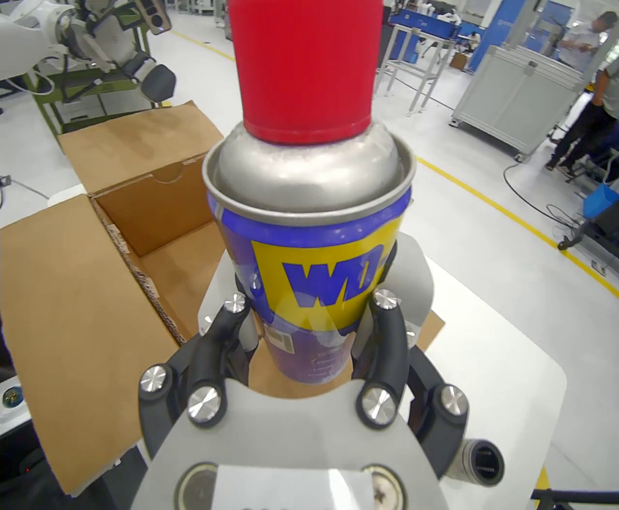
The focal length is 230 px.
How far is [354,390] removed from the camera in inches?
2.42

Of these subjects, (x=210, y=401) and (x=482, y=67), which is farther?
(x=482, y=67)

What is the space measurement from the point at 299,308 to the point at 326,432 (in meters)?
0.037

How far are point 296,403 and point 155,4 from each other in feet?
1.716

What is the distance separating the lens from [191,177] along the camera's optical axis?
0.388m

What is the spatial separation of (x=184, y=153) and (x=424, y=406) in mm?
427

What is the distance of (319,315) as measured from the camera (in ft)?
0.276

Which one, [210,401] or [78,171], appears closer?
[210,401]

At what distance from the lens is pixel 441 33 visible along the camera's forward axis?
2.297 metres

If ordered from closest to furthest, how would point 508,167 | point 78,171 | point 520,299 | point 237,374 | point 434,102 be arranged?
point 237,374
point 78,171
point 520,299
point 508,167
point 434,102

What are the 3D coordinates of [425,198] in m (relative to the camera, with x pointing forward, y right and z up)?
(1.795, 0.992, 0.384)

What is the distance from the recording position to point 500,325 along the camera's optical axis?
16.93 inches

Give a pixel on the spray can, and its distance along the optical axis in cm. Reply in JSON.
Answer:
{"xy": [309, 227], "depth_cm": 5.8}

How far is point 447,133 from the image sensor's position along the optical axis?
105.34 inches

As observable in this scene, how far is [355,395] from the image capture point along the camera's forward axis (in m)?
0.060

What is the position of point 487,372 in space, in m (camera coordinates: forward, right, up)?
(0.374, 0.325, -0.220)

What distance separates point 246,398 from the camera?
0.198ft

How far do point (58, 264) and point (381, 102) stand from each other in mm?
3612
